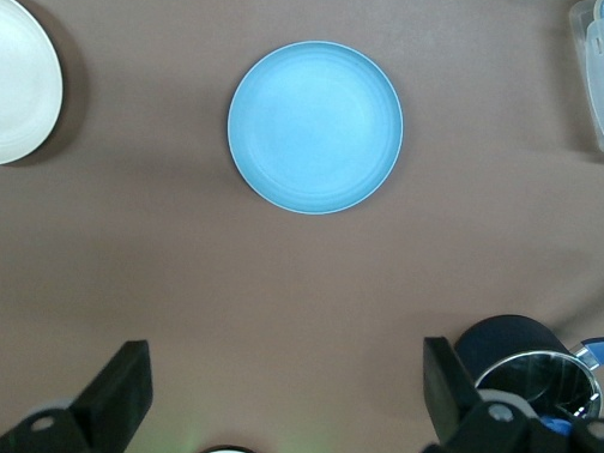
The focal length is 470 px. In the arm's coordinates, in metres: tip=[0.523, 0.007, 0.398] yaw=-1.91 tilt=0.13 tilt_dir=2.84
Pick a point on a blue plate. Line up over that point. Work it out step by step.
Blue plate: at (314, 116)
Going straight down, the gripper lands at: (304, 142)
Error right in the picture ≈ 0.012 m
Error up in the picture ≈ 0.030 m
Picture right, in the arm's axes = (cos(yaw), sin(yaw)) = (cos(-1.91), sin(-1.91)) = (-0.333, -0.943)
Picture up, in the arm's axes = (-sin(yaw), cos(yaw)) = (0.943, -0.333)
Move = error right × picture right + error up × picture up = 0.012 × (-0.333, -0.943) + 0.030 × (0.943, -0.333) = (0.024, -0.021) m
Goal = tip + move = (0.523, 0.007) + (0.024, -0.021) = (0.547, -0.014) m
Distance to move = √(0.024² + (-0.021)²) = 0.032 m
Already lined up (within 0.02 m)? 0.032 ≥ 0.02, so no
